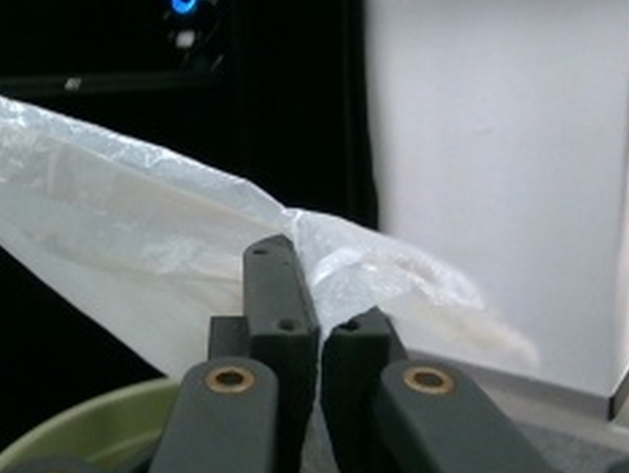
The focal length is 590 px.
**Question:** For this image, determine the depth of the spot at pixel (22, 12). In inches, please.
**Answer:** About 49.6 inches from the camera.

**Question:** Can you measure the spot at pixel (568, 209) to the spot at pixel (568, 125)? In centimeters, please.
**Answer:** It's about 23.0 centimeters.

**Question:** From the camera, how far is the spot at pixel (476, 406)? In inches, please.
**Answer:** About 2.7 inches.

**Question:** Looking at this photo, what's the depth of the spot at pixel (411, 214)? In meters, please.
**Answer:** I'd estimate 1.957 meters.

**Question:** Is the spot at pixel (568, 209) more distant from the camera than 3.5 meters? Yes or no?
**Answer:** No

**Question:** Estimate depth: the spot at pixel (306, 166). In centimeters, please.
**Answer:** The camera is 163.5 centimeters from the spot at pixel (306, 166).

